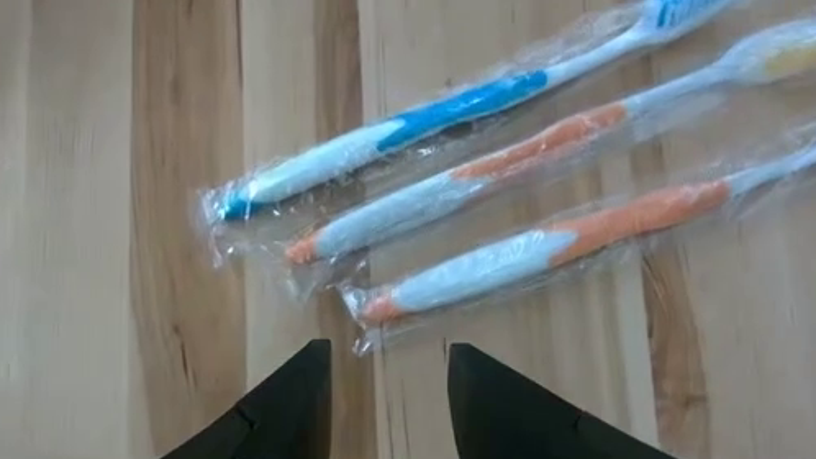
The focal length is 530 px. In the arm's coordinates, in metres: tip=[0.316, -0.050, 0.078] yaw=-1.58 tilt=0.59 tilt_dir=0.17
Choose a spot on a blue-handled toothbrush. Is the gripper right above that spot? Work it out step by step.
Blue-handled toothbrush: pixel (341, 153)
Going straight down, the gripper lands at: (399, 388)
Offset right in the picture: about -0.017 m
Offset up in the picture: about 0.079 m
Picture right, in the arm's axes = (cos(yaw), sin(yaw)) = (cos(-1.58), sin(-1.58)) = (-0.009, -1.000)
Picture up, in the arm's axes = (-sin(yaw), cos(yaw)) = (1.000, -0.009)
Move = offset right * picture right + offset up * picture up = -0.017 * (-0.009, -1.000) + 0.079 * (1.000, -0.009) = (0.079, 0.016) m
New position = tip + move = (0.316, -0.050) + (0.079, 0.016) = (0.395, -0.034) m
Length of the move = sqrt(0.079^2 + 0.016^2) = 0.081 m
Lined up (within 0.02 m)? 0.081 >= 0.02, so no
